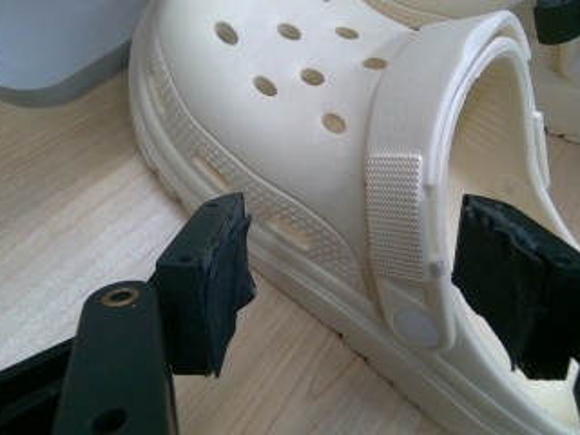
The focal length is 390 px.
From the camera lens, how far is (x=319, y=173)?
4.84 inches

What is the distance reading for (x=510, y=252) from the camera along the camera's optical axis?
78mm

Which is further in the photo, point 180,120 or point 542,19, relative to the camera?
point 542,19

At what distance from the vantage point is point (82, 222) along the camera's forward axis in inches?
6.45

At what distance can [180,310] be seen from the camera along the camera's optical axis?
0.073 m

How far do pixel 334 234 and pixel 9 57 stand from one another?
0.154 metres

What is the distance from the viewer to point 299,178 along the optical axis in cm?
12.6

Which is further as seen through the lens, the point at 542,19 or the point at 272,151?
the point at 542,19

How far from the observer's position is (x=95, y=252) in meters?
0.161

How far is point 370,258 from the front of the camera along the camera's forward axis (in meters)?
0.122

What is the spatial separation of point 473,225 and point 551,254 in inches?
0.88

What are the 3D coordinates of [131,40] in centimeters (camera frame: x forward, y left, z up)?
(18.5, 7.3, 8.1)

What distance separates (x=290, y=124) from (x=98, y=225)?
3.66 inches

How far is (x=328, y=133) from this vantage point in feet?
0.401

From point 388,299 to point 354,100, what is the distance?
0.064m

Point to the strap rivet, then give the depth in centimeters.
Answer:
[419,328], 12.4 centimeters

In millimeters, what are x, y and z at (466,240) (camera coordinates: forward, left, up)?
(94, -43, -6)

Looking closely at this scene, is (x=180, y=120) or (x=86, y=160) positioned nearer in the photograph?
(x=180, y=120)
